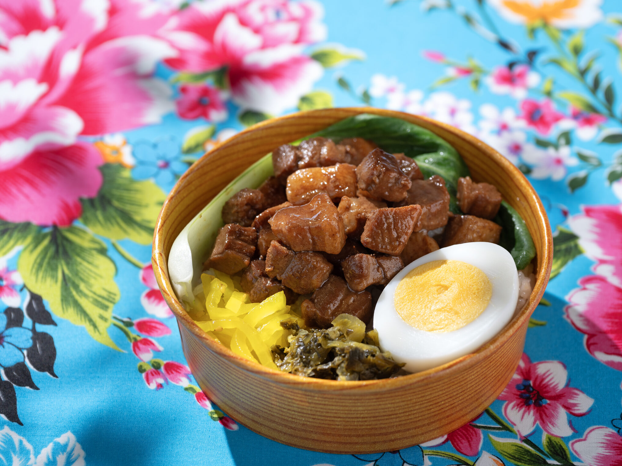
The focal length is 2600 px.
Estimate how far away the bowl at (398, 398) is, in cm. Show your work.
Endpoints: (152, 263), (551, 263)
Actual size ≈ 14.1 cm
Size in the image = 551 − 152 = 399 px
Distance = focal length × actual size ÷ size in the image = 2600 × 14.1 ÷ 399 = 91.9 cm
